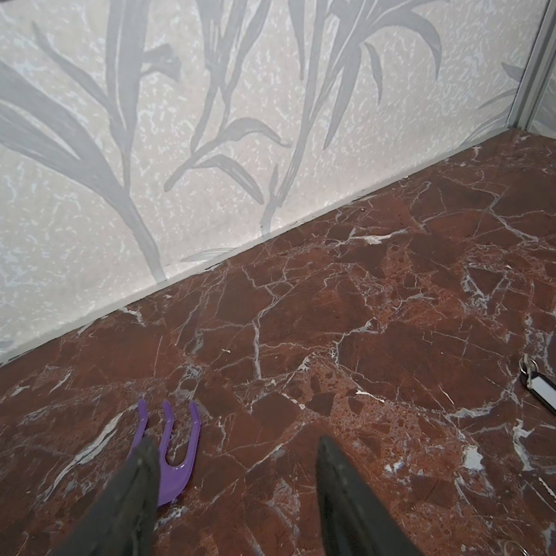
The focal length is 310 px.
<question>Would a robot that believes the purple toy fork located at [174, 478] is further right than the black tag located at [553, 397] in this view be mistaken?</question>
<answer>yes</answer>
<question>Using pixel coordinates with the origin at the top-left corner, does the black tag located at [553, 397] have a smaller x value than the purple toy fork located at [174, 478]?</question>
<answer>no</answer>
